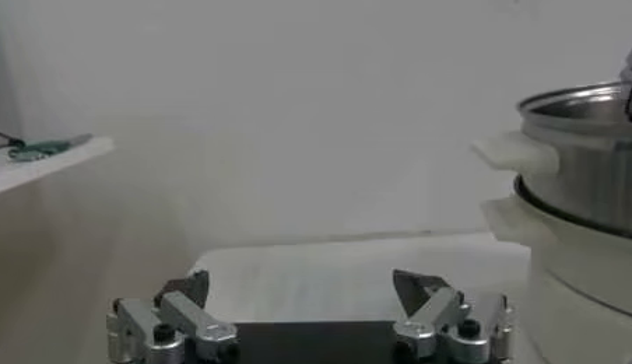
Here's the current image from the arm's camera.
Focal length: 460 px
Q: If I'm looking through this camera, how far away is the surface at (597, 210)? Use cm. Number only.
A: 32.4
Q: Can you tell how far the surface at (596, 6) is from the camera? Use cm. Number only.
A: 62.1
Q: How much distance separates the camera from the surface at (620, 233)? Use cm. Number only.
A: 31.2
